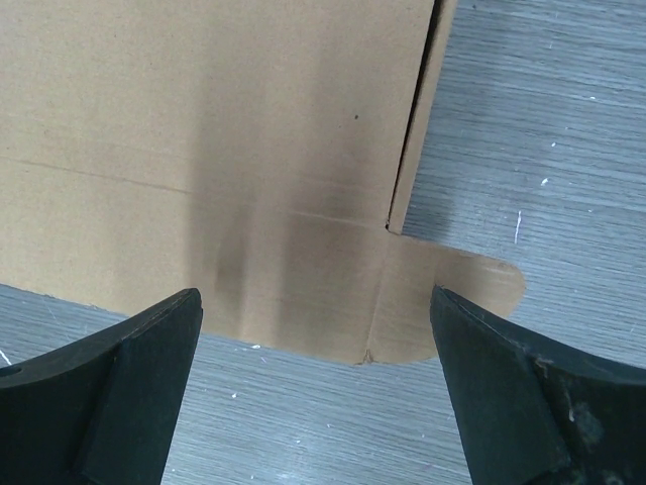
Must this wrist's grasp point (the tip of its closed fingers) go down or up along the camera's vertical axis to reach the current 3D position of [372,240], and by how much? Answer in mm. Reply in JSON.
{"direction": "up", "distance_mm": 20}

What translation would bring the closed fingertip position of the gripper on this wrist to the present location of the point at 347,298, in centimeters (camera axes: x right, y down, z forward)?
(1.4, 0.2, 0.5)

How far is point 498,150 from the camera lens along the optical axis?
192mm

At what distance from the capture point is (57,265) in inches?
6.62

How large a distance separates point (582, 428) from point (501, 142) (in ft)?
0.516

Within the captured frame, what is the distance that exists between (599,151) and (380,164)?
0.395ft

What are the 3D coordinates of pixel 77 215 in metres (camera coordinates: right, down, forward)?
(-0.099, -0.013, 0.161)

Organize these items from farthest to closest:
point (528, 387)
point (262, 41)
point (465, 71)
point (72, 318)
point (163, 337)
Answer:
point (72, 318), point (465, 71), point (262, 41), point (163, 337), point (528, 387)

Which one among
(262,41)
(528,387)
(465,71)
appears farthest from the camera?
(465,71)

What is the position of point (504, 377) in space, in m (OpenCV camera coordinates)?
(0.043, 0.030, 0.091)

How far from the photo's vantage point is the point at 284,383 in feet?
0.784

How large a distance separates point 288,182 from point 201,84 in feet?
0.154

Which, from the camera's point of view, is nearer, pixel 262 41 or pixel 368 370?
pixel 262 41

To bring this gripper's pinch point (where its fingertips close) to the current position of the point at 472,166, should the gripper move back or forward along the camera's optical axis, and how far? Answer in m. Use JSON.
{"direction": "forward", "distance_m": 0.046}

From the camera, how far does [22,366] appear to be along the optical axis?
8.1cm

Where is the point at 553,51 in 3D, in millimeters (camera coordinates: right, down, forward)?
(107, -89, 178)

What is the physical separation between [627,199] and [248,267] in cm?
18.2

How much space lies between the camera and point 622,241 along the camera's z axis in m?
0.193

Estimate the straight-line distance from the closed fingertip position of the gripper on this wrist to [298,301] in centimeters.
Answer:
1.0

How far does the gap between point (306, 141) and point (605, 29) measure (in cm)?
14.7

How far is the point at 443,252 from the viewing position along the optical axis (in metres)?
0.145

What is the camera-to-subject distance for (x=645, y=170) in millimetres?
185

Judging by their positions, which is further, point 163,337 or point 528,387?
point 163,337

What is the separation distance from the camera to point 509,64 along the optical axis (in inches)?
7.18

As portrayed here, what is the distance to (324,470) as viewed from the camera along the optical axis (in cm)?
25.0

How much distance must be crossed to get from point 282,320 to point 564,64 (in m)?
0.171
